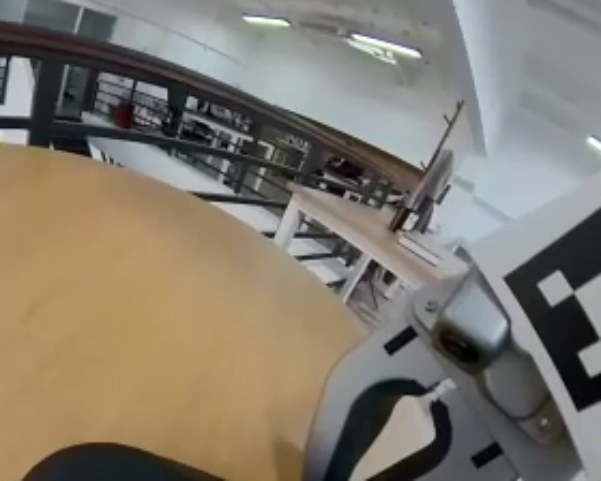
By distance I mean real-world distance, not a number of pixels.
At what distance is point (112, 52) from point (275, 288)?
0.822 m

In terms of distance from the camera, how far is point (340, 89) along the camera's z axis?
19.009 feet

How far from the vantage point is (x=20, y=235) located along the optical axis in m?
0.267

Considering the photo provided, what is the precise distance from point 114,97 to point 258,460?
5989 millimetres

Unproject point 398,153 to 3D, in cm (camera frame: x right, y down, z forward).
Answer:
(163.1, -149.3, 559.7)

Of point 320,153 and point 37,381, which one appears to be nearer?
point 37,381

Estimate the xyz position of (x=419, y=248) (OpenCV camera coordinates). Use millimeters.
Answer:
(483, 18, 1320)

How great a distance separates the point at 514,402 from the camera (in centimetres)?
10.7

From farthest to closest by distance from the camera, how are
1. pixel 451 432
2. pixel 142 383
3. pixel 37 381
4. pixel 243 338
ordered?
pixel 243 338, pixel 142 383, pixel 37 381, pixel 451 432

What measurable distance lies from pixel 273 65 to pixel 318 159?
5299mm

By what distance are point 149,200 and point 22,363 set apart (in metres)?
0.381

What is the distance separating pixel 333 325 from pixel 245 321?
0.419 ft

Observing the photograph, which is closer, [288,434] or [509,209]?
[288,434]

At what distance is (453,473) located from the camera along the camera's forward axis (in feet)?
0.363

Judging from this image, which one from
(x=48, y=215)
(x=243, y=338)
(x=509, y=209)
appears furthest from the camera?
(x=509, y=209)

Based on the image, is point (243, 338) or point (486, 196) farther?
point (486, 196)

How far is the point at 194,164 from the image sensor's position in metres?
4.437

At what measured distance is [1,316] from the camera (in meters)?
0.170

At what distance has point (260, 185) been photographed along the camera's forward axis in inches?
149.79

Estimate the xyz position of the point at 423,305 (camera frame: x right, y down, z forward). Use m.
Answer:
(0.056, 0.027, 0.142)

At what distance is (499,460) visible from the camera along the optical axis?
10.7cm

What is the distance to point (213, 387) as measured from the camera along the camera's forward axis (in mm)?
209

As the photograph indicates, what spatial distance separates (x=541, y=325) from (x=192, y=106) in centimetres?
518.0
